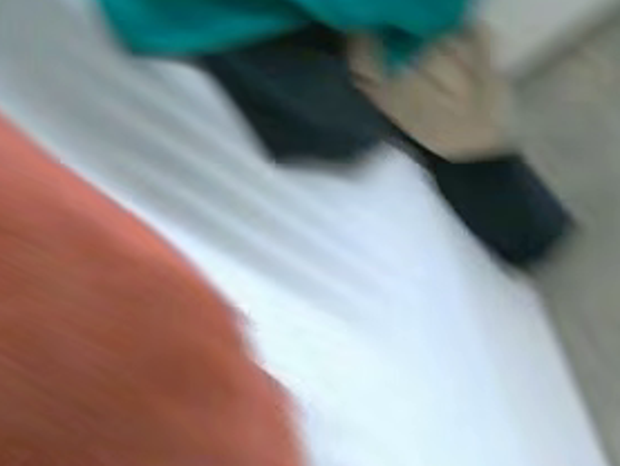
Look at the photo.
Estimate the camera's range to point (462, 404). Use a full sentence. From the lens, point (462, 404) is about 47.0cm away.
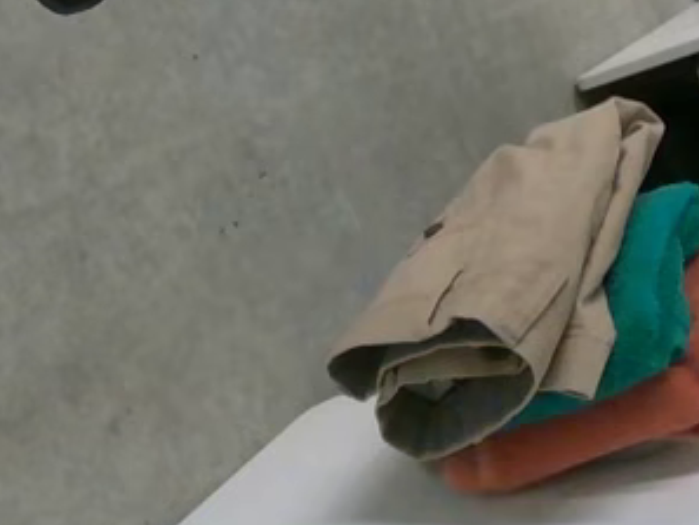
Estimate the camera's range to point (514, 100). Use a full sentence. From the lens, point (514, 100) is about 153.1cm away.
